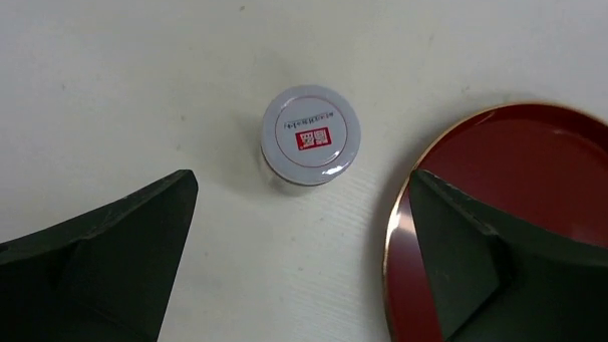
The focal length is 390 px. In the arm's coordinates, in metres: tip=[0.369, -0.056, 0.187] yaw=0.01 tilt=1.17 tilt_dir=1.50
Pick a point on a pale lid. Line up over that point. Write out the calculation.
Pale lid: pixel (311, 135)
Going straight down, the gripper lands at: (267, 215)
Offset right in the picture ~ 0.018 m
Offset up in the picture ~ 0.040 m
Picture right, in the arm's axes = (cos(yaw), sin(yaw)) = (cos(0.01), sin(0.01)) = (1.000, 0.010)
Picture up, in the arm's axes = (-sin(yaw), cos(yaw)) = (-0.010, 1.000)
Move = offset right * picture right + offset up * picture up = 0.018 * (1.000, 0.010) + 0.040 * (-0.010, 1.000) = (0.018, 0.040) m
Target = tip + move = (0.369, -0.056) + (0.018, 0.040) = (0.387, -0.016) m
Length of the move = sqrt(0.018**2 + 0.040**2) = 0.044 m
Lined up before moving (within 0.02 m)? 0.044 >= 0.02, so no
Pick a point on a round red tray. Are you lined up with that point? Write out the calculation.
Round red tray: pixel (545, 162)
Going straight down, the gripper lands at: (267, 215)
Offset right in the picture ~ 0.254 m
Offset up in the picture ~ 0.048 m
Picture right, in the arm's axes = (cos(yaw), sin(yaw)) = (cos(0.01), sin(0.01)) = (1.000, 0.010)
Picture up, in the arm's axes = (-sin(yaw), cos(yaw)) = (-0.010, 1.000)
Move = offset right * picture right + offset up * picture up = 0.254 * (1.000, 0.010) + 0.048 * (-0.010, 1.000) = (0.254, 0.051) m
Target = tip + move = (0.369, -0.056) + (0.254, 0.051) = (0.623, -0.005) m
Length of the move = sqrt(0.254**2 + 0.051**2) = 0.259 m
Lined up (within 0.02 m)? 0.259 >= 0.02, so no
